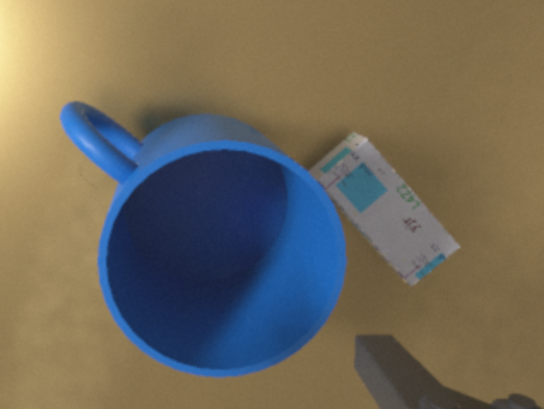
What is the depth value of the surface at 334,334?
Somewhere near 31.3 cm.
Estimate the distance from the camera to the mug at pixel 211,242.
The camera is 28.2 cm from the mug at pixel 211,242.
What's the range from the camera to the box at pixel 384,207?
Roughly 27.6 cm.
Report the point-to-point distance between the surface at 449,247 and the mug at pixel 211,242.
Approximately 11.4 cm.
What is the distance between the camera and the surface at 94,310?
It's roughly 28.4 cm from the lens.
